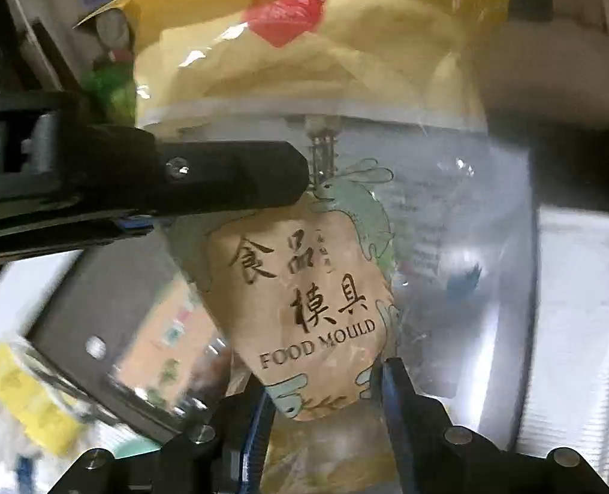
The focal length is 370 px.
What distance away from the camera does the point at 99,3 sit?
4.304 feet

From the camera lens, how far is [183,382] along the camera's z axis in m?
0.30

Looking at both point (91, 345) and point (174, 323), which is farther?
point (174, 323)

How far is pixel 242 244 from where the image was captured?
0.300 feet

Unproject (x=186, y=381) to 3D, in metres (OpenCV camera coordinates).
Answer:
(-0.106, 0.117, 0.299)

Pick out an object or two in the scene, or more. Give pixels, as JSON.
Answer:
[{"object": "food mould bag", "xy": [317, 252]}]

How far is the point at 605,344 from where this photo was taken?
0.736ft

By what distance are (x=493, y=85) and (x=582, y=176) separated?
30.6cm

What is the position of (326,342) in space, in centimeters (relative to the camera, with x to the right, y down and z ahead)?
(0.6, 2.7, 10.1)

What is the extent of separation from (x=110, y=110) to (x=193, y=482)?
5.853 ft

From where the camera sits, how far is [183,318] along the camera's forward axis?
0.34 metres

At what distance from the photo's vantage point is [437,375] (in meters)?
0.26

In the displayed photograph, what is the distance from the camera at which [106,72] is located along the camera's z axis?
4.636ft

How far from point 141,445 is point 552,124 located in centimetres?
86.6

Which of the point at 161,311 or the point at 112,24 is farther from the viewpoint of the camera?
the point at 112,24

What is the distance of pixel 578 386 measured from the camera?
0.22 m

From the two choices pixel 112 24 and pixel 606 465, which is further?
pixel 112 24

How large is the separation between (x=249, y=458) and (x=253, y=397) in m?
0.02
